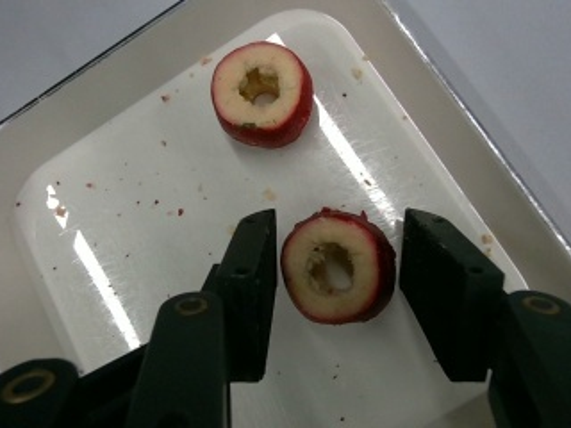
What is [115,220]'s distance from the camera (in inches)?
5.17

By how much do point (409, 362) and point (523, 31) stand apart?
0.108m

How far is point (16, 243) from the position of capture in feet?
0.447

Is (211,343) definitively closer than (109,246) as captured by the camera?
Yes

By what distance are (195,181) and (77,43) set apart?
0.074 m

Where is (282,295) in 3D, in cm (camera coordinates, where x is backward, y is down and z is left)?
(-11.7, 2.4, 0.1)

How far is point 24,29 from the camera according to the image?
0.153 m

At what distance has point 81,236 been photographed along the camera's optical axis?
13.3cm

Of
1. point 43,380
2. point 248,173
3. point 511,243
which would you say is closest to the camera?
point 43,380

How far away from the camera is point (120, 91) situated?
13.2 cm

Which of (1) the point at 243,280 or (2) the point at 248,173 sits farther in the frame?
(2) the point at 248,173

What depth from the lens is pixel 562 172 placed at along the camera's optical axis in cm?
10.9

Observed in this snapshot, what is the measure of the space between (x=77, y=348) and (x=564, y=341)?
0.133 meters

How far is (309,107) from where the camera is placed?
0.362ft

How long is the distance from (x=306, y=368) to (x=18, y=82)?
14.7 centimetres

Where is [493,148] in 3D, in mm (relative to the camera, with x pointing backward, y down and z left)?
(-96, -17, -53)

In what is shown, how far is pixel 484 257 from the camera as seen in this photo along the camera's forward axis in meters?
0.070
